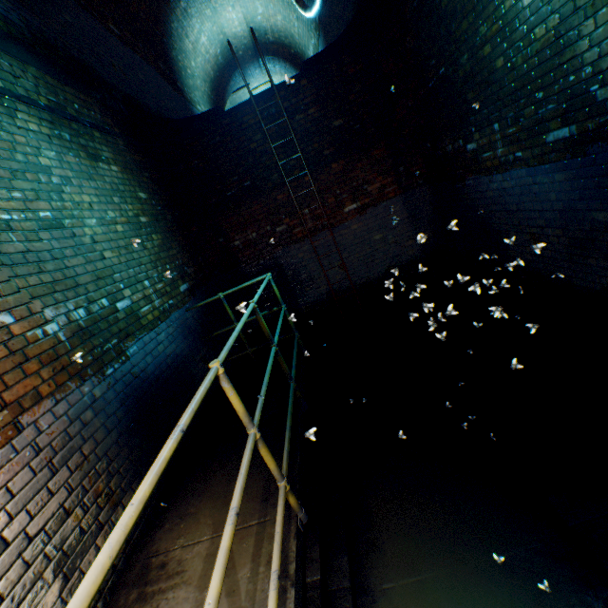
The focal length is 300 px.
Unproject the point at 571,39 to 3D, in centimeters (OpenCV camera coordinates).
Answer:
(204, -202, 232)

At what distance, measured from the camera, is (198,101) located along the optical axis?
36.1 feet

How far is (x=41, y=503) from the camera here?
1.92m

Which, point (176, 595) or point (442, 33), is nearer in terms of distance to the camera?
point (176, 595)

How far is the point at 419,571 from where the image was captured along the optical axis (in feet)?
7.76

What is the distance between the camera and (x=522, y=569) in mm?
2135

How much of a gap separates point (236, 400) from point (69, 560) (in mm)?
1528

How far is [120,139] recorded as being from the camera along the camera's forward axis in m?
4.67

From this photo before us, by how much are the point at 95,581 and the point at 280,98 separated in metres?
6.52

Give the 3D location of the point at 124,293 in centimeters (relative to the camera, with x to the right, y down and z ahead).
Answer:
(-202, -12, 343)

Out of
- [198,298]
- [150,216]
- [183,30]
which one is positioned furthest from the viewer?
[183,30]

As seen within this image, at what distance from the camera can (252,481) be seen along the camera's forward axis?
2.56 meters

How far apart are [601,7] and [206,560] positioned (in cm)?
460

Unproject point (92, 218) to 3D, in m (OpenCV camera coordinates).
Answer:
(-2.36, -0.95, 3.40)

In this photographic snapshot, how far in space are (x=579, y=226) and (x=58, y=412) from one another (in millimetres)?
4754

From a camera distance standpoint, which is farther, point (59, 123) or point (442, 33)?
point (442, 33)

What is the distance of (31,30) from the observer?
3666 millimetres

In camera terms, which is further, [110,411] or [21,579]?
[110,411]

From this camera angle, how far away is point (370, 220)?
6156 mm

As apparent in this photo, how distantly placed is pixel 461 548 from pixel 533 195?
3498mm

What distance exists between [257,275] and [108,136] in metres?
3.34

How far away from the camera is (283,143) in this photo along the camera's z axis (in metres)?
5.76

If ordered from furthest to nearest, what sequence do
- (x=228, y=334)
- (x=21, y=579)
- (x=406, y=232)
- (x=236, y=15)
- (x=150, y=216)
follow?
(x=236, y=15)
(x=406, y=232)
(x=228, y=334)
(x=150, y=216)
(x=21, y=579)
